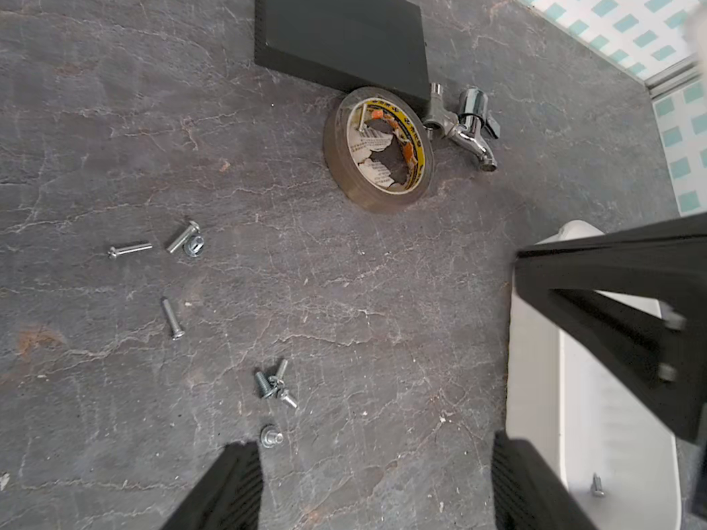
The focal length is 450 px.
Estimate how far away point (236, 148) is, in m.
0.315
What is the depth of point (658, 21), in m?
0.719
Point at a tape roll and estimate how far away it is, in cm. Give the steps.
Location: (380, 158)
Edges: (335, 109), (421, 195)
Size in pixels = √((421 − 335)² + (195 − 109)²) = 122 px
Physical size ≈ 9.7 cm
Depth = focal length × physical size ÷ size in pixels = 450 × 9.7 ÷ 122 = 35.8 cm
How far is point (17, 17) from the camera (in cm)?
26.3
